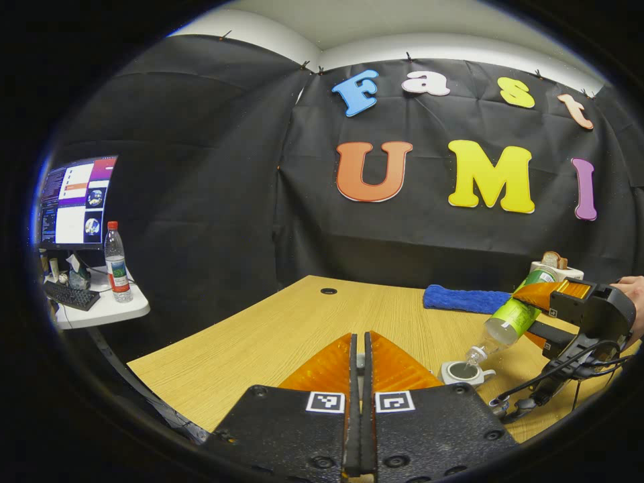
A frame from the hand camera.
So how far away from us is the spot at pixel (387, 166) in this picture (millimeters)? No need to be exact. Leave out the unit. 794
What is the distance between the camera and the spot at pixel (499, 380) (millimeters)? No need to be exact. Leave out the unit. 184
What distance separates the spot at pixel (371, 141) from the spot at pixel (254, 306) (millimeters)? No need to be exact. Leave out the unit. 850
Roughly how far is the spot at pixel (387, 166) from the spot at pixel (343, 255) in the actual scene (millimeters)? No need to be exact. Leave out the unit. 461
